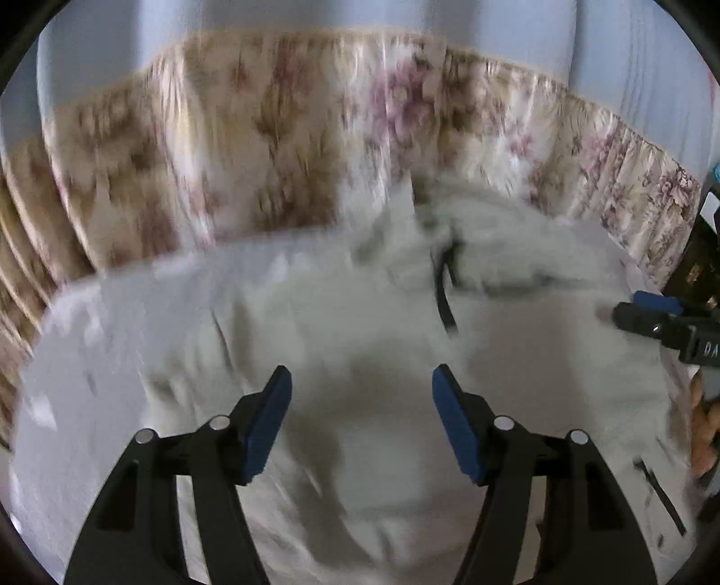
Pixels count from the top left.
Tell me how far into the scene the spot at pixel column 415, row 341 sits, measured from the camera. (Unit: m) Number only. 0.199
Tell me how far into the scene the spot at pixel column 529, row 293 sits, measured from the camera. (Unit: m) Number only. 0.217
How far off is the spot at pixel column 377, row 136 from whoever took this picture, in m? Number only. 0.336
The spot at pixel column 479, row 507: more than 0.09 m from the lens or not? Yes.
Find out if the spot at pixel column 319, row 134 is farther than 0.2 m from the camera Yes.
